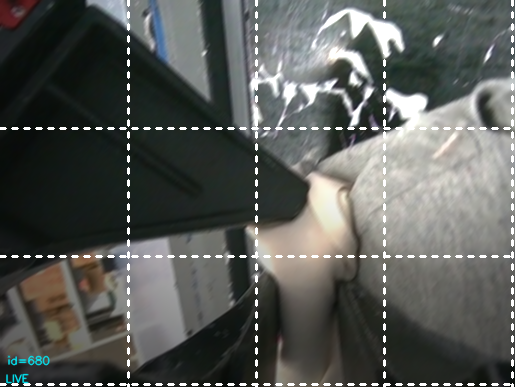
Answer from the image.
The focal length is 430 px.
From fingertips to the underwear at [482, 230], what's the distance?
71 mm

